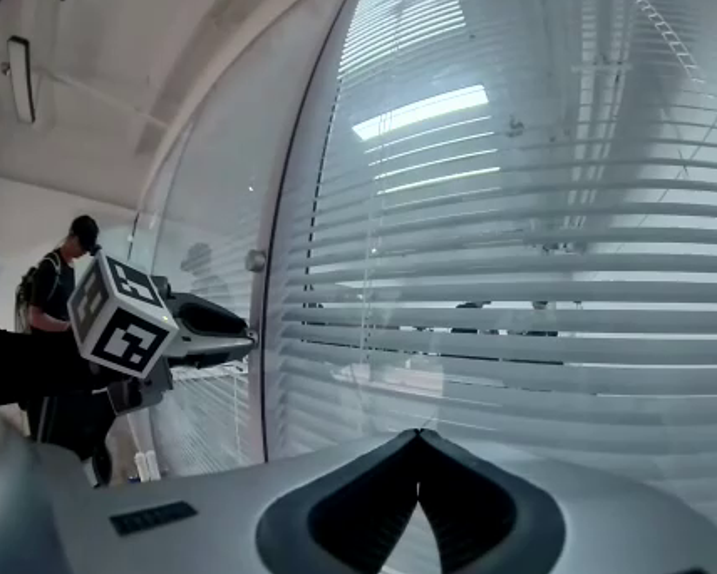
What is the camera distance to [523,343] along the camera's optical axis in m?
0.160

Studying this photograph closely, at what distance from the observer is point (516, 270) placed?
0.173 m

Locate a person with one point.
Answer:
[56, 295]

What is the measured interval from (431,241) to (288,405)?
0.265 m

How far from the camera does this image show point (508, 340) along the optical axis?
0.168 metres

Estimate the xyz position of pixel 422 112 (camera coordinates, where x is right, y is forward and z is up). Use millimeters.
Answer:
(64, 256, 202)

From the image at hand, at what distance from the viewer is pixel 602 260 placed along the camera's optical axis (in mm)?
130

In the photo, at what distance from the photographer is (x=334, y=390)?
10.67 inches

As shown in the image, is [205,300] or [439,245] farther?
[205,300]

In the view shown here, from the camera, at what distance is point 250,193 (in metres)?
0.458

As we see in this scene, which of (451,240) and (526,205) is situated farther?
(451,240)

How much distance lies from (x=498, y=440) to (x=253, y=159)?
58.5cm

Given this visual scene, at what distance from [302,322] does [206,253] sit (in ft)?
1.250

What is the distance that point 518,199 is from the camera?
7.04 inches

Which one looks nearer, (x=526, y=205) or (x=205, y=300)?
(x=526, y=205)

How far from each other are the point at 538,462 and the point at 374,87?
0.474 meters

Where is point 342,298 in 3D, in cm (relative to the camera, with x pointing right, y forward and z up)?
(-1.8, 28.5, -1.3)

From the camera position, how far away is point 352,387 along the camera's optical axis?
257mm
